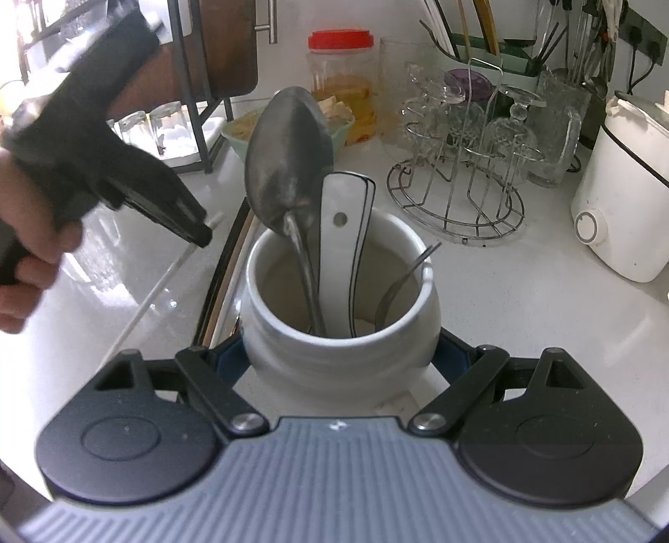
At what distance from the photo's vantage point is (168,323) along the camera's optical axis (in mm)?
233

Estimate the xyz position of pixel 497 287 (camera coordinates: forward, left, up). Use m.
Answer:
(0.256, -0.146, -0.028)

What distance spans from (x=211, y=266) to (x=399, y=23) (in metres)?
0.445

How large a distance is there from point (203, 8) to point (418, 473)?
52.6 cm

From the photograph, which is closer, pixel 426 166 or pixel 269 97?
pixel 426 166

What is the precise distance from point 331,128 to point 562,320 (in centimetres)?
30.9

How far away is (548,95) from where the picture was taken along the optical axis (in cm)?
29.6

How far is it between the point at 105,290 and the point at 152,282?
63mm

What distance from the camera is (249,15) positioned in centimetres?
32.8

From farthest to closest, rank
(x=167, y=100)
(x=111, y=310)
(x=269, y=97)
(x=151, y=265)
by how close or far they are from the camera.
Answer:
(x=269, y=97), (x=167, y=100), (x=151, y=265), (x=111, y=310)

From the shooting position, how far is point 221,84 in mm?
380

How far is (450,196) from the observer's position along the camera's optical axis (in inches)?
13.33

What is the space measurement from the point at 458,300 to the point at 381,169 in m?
0.211

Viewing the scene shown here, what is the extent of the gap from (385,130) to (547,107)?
24.5 cm

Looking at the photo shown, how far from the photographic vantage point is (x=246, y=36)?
34.5 centimetres

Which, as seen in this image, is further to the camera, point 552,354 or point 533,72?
point 533,72

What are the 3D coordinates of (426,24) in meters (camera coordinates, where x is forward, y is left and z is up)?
(0.371, -0.138, 0.367)

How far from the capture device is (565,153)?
29.0 cm

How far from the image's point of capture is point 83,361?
0.200m

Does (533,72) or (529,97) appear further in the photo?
(533,72)

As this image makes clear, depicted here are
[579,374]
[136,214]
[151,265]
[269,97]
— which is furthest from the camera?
[269,97]

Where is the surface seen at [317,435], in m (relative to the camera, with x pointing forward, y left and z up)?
(0.054, 0.004, -0.036)

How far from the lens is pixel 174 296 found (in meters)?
0.254
